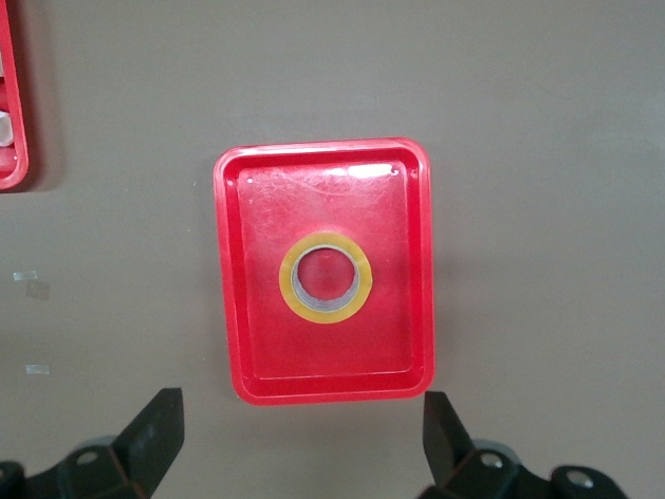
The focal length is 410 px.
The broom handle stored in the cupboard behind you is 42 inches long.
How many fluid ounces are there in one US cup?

8 fluid ounces

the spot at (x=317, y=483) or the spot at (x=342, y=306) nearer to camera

the spot at (x=342, y=306)

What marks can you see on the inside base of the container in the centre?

Fine, light scratches

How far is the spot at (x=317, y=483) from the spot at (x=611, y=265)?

approximately 0.506 meters

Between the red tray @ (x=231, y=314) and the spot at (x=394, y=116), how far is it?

approximately 0.326 meters

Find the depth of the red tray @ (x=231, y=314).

approximately 0.519 meters

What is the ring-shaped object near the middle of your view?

It is a roll of yellowish tape.

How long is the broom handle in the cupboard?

The broom handle is 42 inches long.

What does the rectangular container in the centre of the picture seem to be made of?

Shiny plastic

